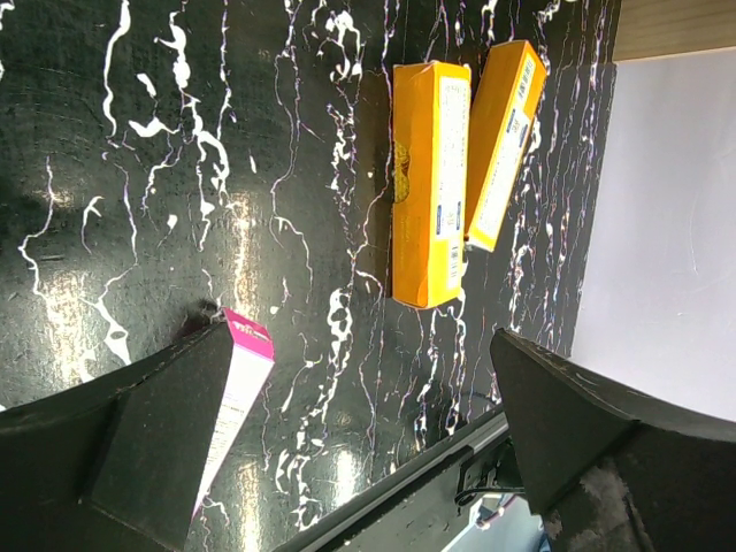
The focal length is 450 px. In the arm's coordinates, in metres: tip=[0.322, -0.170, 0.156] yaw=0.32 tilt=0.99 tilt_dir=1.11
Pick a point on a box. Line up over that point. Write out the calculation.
Box: pixel (430, 91)
Where the gripper would land: (171, 271)
Offset right in the image ~ 0.176 m
Offset up in the image ~ 0.111 m
Image right, in the arm's axes = (cos(yaw), sin(yaw)) = (cos(0.32), sin(0.32)) = (0.949, 0.315)
Image up, in the arm's axes = (-sin(yaw), cos(yaw)) = (-0.315, 0.949)
Move = offset right * image right + offset up * image up = 0.176 * (0.949, 0.315) + 0.111 * (-0.315, 0.949) = (0.132, 0.161) m
Goal = tip + move = (0.322, -0.170) + (0.132, 0.161) = (0.454, -0.009) m
Distance to move = sqrt(0.132**2 + 0.161**2) = 0.208 m
Lined up before the move (within 0.02 m)? 0.208 >= 0.02, so no
